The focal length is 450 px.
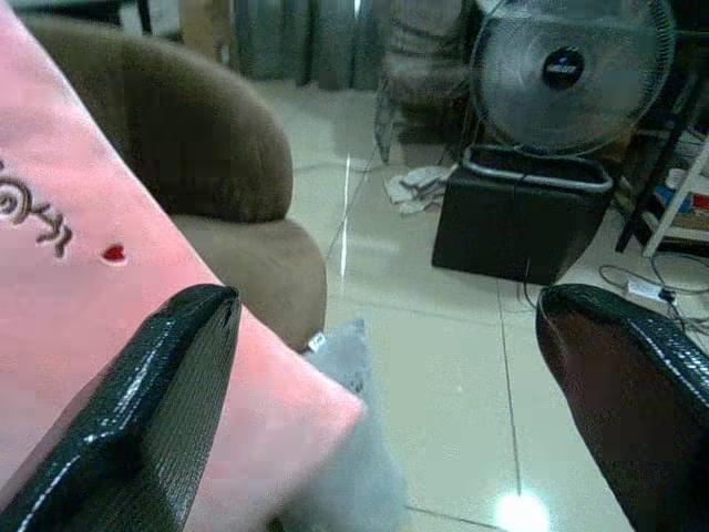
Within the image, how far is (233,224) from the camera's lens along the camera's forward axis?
93.2cm

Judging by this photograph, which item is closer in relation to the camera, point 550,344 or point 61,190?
point 550,344

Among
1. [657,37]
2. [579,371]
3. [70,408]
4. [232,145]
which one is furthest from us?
[657,37]

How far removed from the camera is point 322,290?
849mm

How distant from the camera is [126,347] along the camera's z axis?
2.78 inches

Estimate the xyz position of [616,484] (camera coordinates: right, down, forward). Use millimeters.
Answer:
(47, 40, 80)

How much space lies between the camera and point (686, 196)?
1548mm

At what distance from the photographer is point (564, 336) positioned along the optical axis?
0.09 m

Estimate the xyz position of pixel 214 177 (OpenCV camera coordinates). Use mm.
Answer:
(-273, -164, 899)

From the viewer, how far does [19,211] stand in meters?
0.20

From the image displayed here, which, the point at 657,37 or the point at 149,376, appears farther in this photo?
the point at 657,37

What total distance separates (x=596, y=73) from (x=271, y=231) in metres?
0.90

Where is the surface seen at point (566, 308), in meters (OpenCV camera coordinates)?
(0.043, 0.010, 0.090)

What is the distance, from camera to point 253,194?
907 mm

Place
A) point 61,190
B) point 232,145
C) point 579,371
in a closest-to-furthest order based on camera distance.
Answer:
point 579,371 < point 61,190 < point 232,145

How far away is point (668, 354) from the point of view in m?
0.07

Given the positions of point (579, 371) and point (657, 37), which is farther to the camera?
point (657, 37)

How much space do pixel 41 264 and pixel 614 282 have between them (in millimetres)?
1576

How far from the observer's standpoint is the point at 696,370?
6.4cm

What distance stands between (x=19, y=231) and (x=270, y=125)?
732 millimetres

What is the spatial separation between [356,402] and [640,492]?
0.23 metres

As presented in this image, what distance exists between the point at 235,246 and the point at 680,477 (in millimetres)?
820
